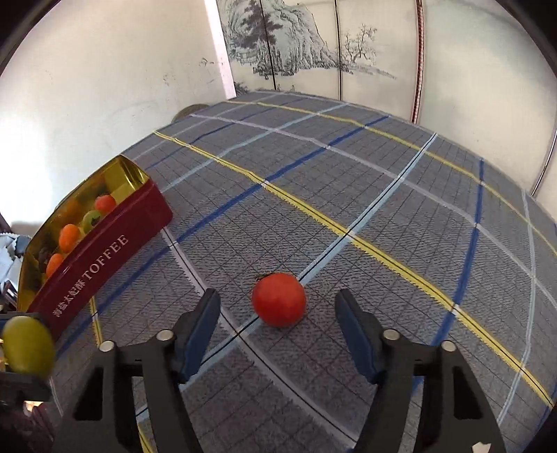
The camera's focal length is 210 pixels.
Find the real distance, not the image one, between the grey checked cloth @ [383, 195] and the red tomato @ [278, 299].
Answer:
Approximately 0.149 metres.
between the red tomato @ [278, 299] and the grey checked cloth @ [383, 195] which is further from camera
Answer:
the grey checked cloth
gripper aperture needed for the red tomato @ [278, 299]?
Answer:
Just about 0.031 metres.
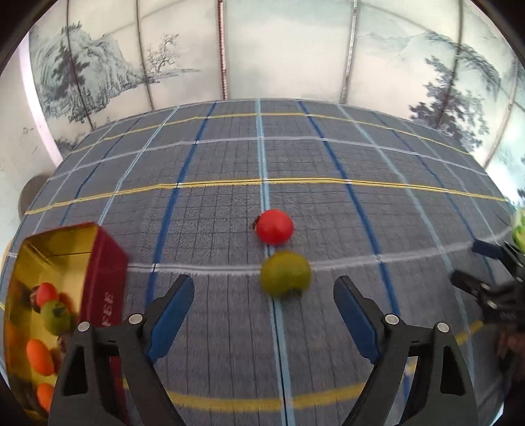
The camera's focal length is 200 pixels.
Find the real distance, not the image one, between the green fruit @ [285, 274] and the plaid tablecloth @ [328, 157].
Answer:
Approximately 0.205 metres.
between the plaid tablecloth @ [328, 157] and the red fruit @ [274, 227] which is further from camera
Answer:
the plaid tablecloth
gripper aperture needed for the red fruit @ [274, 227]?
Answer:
Just about 0.031 metres.
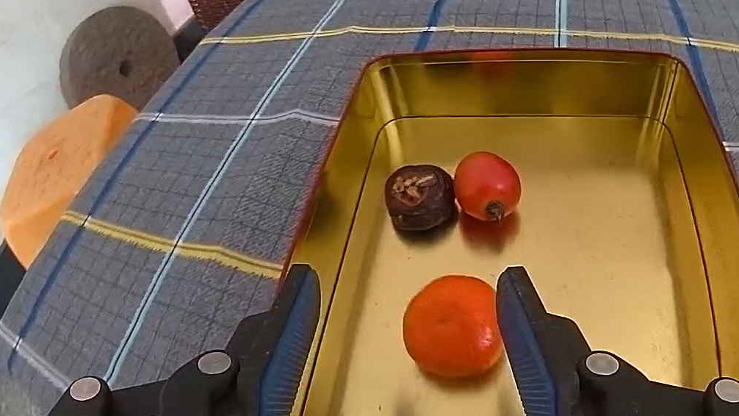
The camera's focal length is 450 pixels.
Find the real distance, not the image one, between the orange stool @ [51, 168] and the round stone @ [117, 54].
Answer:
Approximately 0.828 metres.
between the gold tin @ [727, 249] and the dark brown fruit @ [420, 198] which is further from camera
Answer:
the dark brown fruit
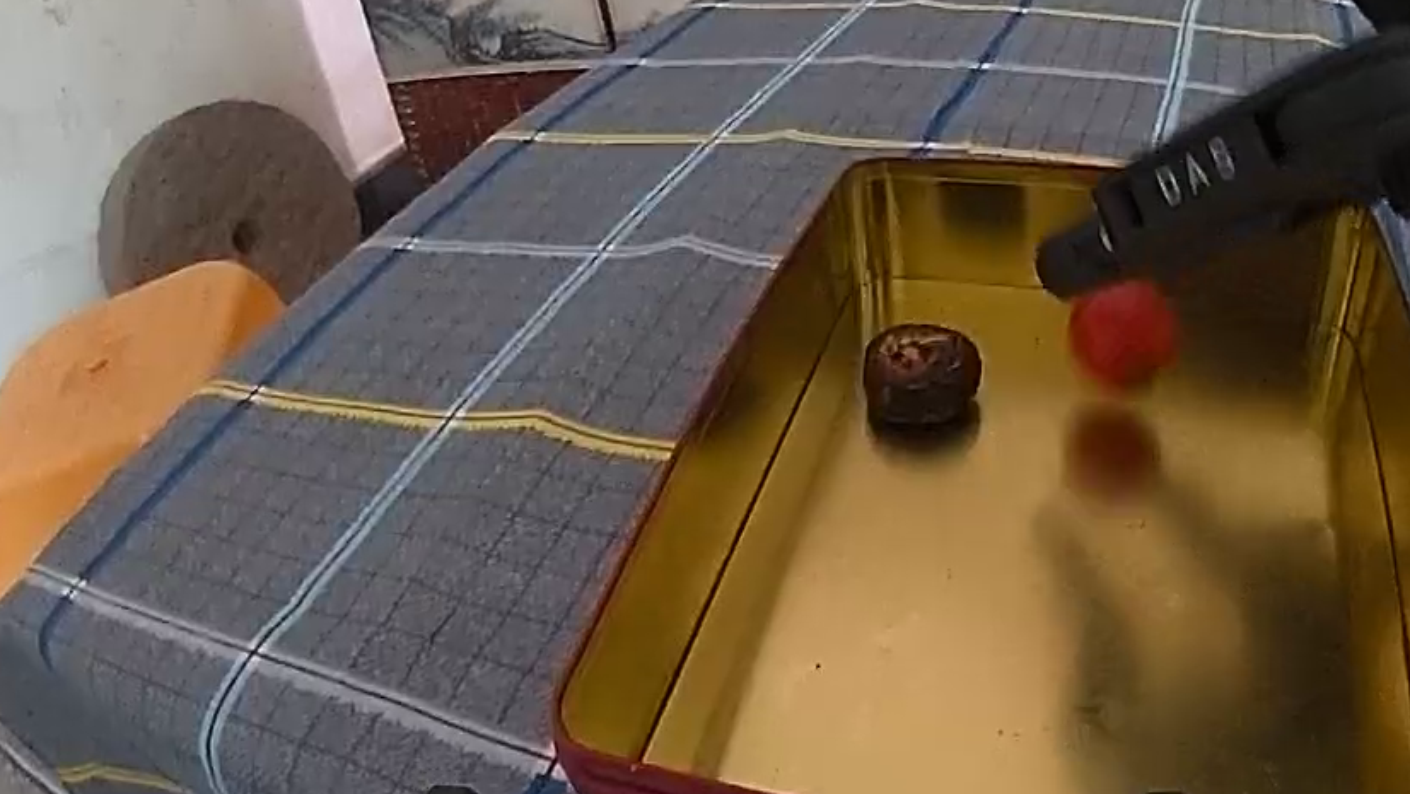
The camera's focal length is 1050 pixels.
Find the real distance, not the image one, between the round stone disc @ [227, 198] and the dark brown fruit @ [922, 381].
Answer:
Approximately 1.498 metres.
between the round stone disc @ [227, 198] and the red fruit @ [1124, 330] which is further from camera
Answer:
the round stone disc
